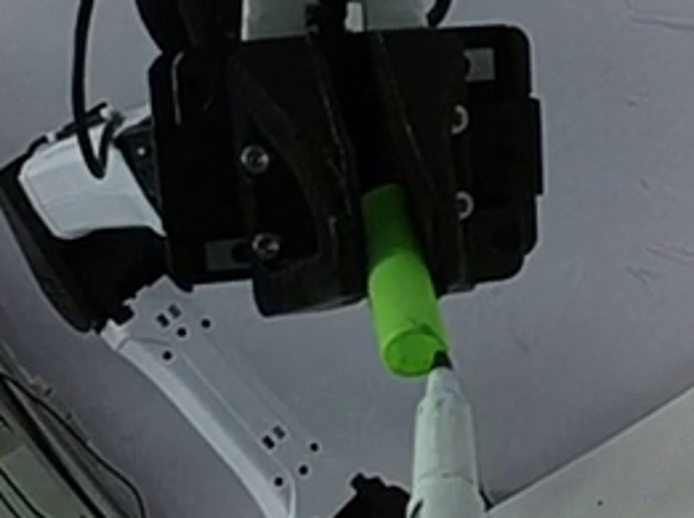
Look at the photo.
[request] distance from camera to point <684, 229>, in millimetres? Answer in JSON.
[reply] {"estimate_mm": 755}
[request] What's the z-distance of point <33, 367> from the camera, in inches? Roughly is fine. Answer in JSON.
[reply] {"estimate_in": 32}
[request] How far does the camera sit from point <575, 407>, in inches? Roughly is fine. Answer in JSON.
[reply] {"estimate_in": 32}
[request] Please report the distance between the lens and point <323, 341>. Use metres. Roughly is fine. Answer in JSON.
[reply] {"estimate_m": 0.80}
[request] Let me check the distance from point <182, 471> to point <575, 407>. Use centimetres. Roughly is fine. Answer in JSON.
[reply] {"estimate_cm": 37}
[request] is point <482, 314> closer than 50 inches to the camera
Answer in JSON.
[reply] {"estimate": true}
